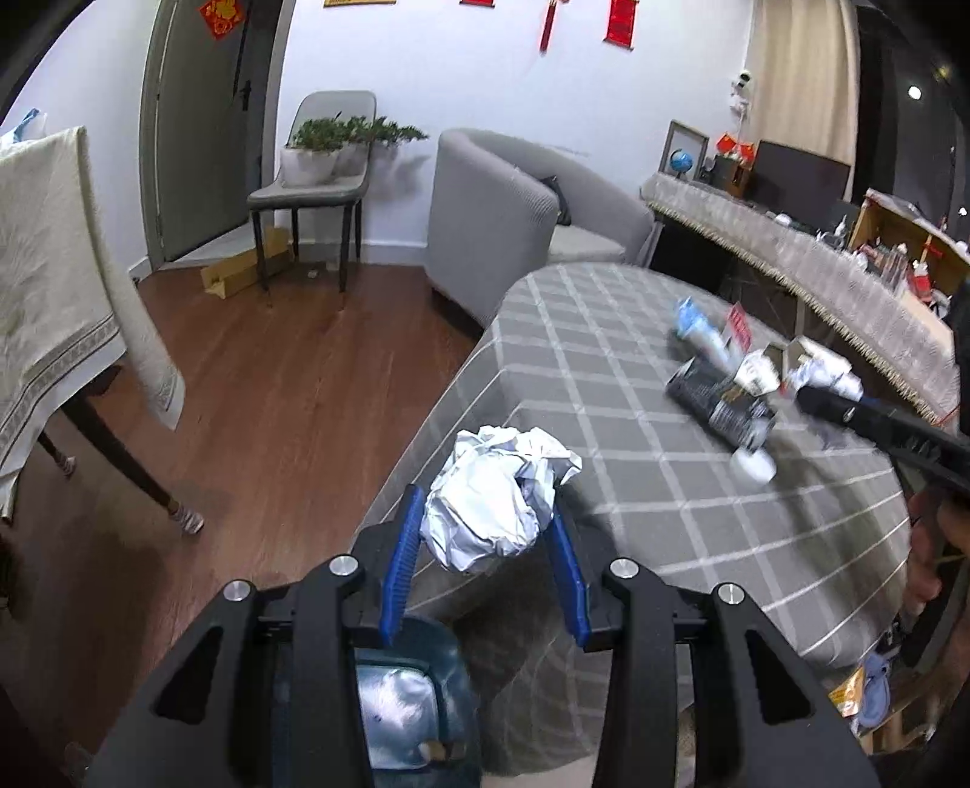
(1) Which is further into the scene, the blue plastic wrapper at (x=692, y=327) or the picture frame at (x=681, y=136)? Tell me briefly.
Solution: The picture frame is the more distant one.
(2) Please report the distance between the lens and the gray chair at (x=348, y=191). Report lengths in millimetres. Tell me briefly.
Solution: Its depth is about 1019 millimeters.
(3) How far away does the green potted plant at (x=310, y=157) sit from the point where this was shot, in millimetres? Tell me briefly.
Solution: About 970 millimeters from the camera.
